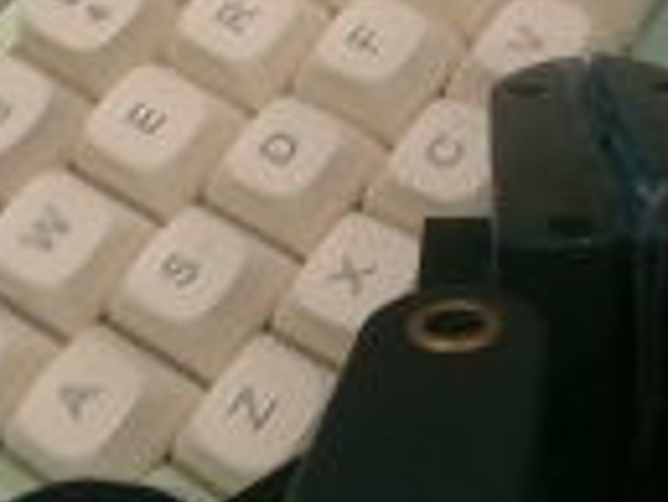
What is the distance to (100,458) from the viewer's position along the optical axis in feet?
0.427

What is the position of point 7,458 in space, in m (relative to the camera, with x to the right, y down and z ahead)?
(-0.036, 0.024, 0.138)

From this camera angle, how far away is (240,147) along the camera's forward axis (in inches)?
5.69

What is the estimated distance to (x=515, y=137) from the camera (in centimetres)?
9.7

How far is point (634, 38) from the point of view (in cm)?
14.4

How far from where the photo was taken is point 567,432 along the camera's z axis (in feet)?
0.277

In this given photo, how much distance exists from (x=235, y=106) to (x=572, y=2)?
0.047m

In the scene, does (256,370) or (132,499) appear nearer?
(132,499)

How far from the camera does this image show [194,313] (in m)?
0.135

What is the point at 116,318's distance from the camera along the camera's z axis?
0.142 meters

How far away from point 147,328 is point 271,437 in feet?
0.075

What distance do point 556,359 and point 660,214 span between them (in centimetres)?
1.3

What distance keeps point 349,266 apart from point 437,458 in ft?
0.222

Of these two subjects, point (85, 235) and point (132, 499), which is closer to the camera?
point (132, 499)

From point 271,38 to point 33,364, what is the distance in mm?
51

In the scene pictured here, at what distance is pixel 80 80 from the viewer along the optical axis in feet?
0.517

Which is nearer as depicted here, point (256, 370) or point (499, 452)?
point (499, 452)

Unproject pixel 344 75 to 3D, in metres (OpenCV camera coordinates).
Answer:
(0.002, -0.022, 0.145)

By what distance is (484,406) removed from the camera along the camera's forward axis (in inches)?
2.73

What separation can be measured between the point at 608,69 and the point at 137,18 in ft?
0.248

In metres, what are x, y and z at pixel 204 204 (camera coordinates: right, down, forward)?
(-0.016, -0.006, 0.149)
